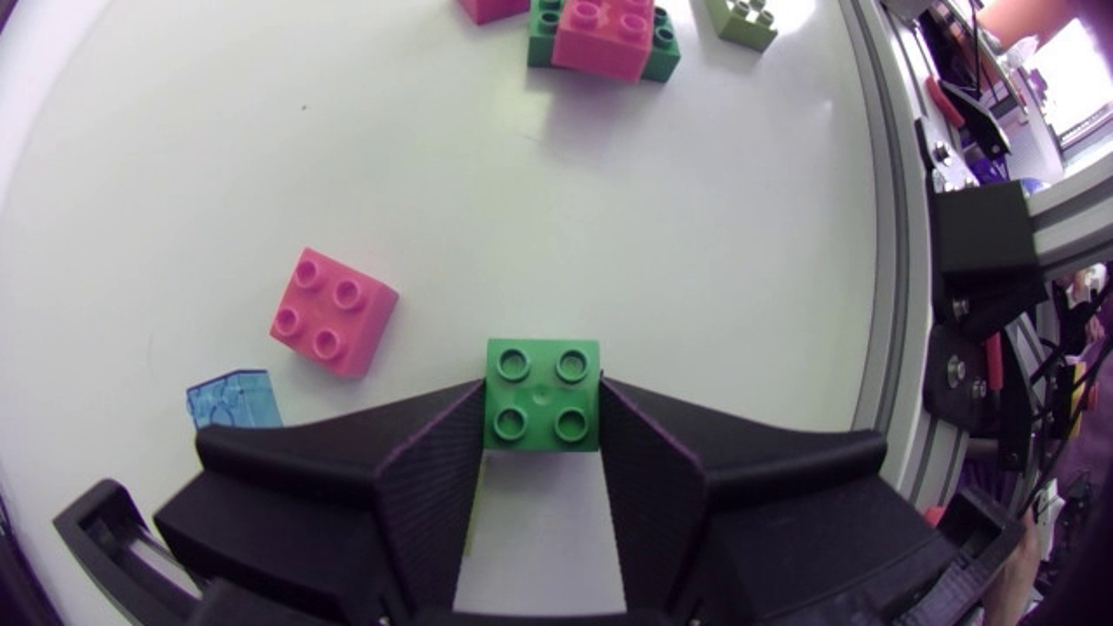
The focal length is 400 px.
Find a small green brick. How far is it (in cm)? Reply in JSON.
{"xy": [543, 383], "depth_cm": 10.4}
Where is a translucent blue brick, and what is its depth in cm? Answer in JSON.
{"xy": [235, 399], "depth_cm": 9.8}
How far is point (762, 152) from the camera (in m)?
0.152
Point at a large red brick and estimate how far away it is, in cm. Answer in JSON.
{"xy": [604, 35], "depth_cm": 10.9}
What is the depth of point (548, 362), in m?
0.106
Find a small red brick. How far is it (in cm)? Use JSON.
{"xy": [333, 313], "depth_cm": 10.6}
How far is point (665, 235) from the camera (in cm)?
14.0
